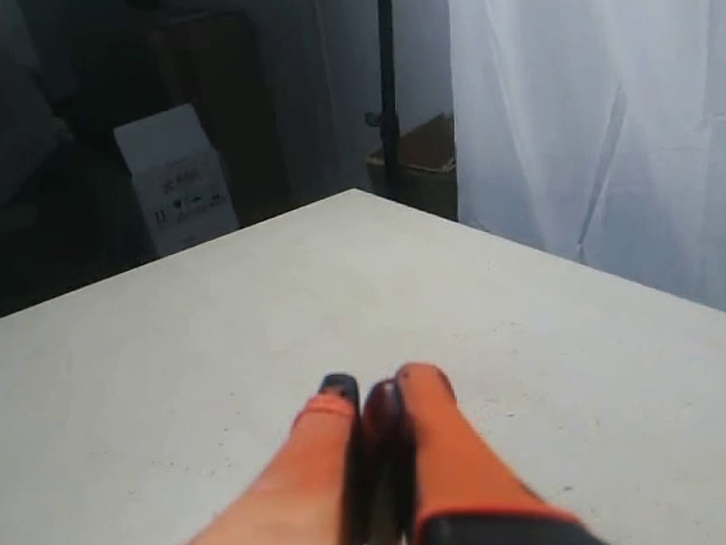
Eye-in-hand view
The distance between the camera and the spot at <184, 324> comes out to 571 millimeters.
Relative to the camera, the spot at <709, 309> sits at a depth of 501 millimeters.
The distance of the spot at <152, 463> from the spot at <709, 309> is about 427 millimeters.
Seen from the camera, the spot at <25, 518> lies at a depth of 389 millimeters.
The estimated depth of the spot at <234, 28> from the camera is 1564 millimeters.
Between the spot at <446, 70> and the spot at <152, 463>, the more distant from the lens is the spot at <446, 70>.
